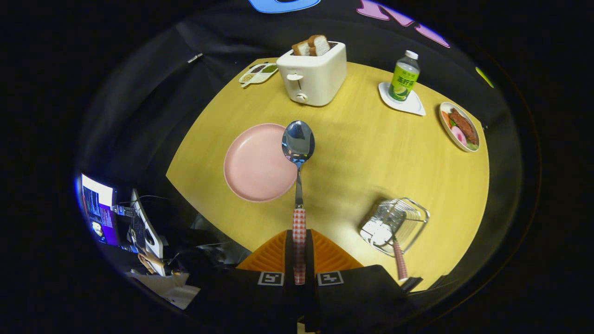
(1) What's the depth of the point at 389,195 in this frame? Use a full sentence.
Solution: The range from the camera to the point at 389,195 is 11.1 inches.
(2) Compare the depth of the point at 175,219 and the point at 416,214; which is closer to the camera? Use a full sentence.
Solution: Weighing the point at 175,219 against the point at 416,214 for camera distance, the nearer is the point at 416,214.
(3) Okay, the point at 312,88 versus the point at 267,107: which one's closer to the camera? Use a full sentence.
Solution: Of the two, the point at 312,88 and the point at 267,107, the one nearest the camera is the point at 312,88.
